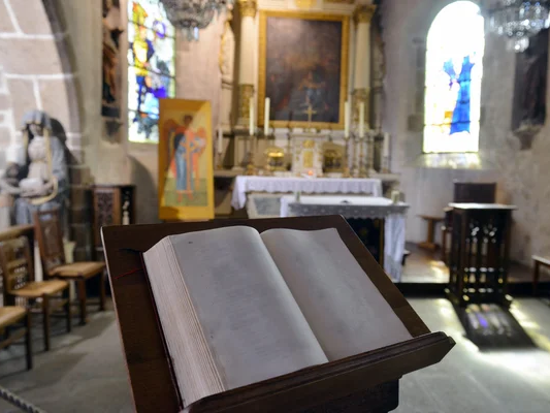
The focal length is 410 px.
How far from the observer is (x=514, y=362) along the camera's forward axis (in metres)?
2.78

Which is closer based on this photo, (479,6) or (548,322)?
(548,322)

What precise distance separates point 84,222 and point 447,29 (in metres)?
6.75

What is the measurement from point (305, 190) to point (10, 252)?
13.9 ft

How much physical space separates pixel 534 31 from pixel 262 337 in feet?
15.6

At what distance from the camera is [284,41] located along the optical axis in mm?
7986

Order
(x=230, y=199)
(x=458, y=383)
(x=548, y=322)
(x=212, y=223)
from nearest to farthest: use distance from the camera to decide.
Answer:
(x=212, y=223) → (x=458, y=383) → (x=548, y=322) → (x=230, y=199)

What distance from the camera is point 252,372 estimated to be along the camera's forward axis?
591 mm

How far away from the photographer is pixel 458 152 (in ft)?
23.1

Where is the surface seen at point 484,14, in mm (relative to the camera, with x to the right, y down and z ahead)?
(3144, -2873, 6115)

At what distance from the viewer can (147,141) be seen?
6.88 m

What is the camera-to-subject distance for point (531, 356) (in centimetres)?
287

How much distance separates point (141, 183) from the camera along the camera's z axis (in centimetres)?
677

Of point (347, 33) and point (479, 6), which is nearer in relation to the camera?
point (479, 6)

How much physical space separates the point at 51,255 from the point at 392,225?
10.6 ft

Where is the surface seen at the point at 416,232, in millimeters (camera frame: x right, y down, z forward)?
(2561, 476, 7415)

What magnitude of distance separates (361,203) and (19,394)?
3.19 meters

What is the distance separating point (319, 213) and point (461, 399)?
234 centimetres

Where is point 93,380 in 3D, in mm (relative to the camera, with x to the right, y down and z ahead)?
(-1117, 1071, 2585)

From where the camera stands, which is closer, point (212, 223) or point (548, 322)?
point (212, 223)

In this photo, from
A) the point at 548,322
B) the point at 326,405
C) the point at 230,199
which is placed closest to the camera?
the point at 326,405

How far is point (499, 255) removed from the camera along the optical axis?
4049 millimetres

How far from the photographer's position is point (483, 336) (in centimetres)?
325
